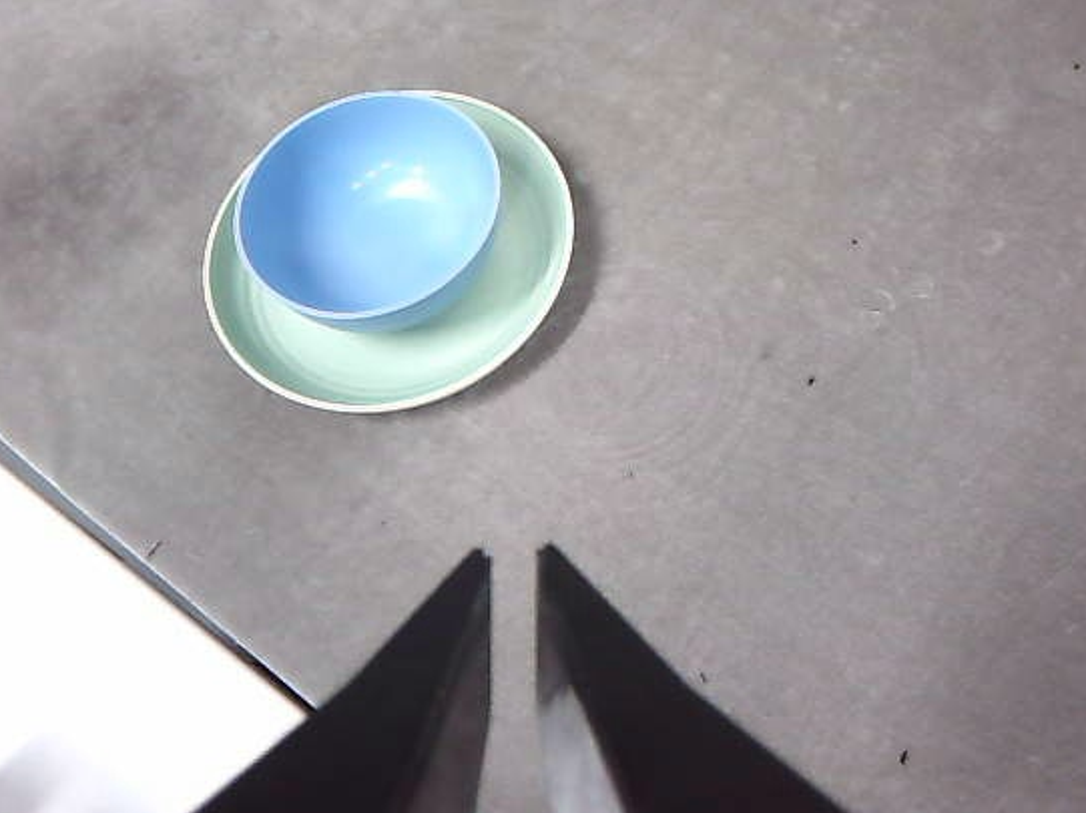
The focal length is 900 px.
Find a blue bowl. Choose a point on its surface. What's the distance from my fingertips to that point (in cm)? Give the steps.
Where the fingertips would meet: pixel (517, 578), depth ≈ 12.3 cm
Blue bowl: pixel (366, 211), depth ≈ 49.7 cm
Ahead = object depth - fingertip depth = 49.7 - 12.3 = 37.4 cm
Right of the fingertips ≈ -8.0 cm
Down from the fingertips ≈ -11.2 cm
Distance = √(ahead² + right² + down²) = √(37.4² + (-8.0)² + (-11.2)²) = 39.9 cm
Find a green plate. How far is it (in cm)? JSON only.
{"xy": [326, 368], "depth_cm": 46.9}
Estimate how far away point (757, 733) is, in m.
0.37
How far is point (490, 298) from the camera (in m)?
0.47
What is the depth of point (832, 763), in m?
0.37
